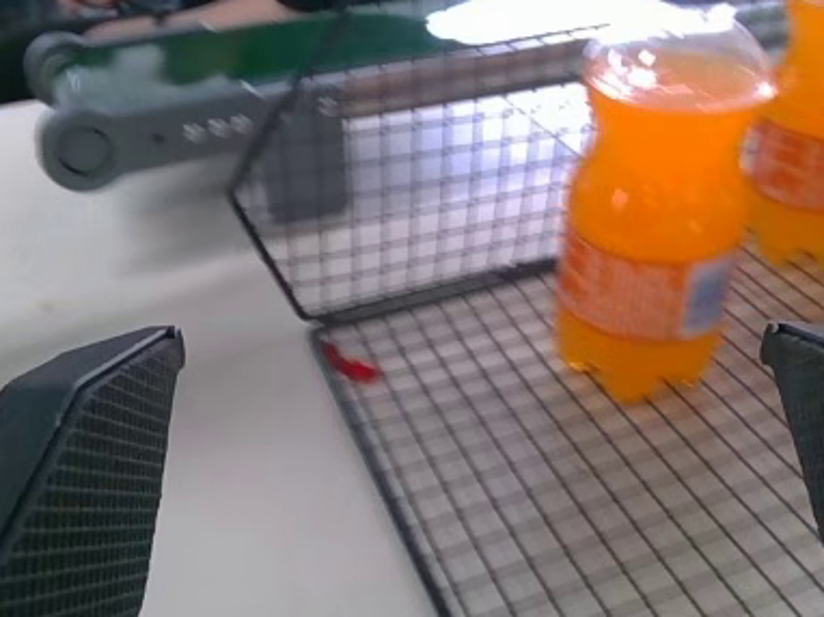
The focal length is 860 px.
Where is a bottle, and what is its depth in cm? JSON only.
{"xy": [676, 78], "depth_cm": 26.0}
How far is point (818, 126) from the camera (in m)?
0.35
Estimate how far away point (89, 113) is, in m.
0.38
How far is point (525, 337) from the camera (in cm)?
35.9
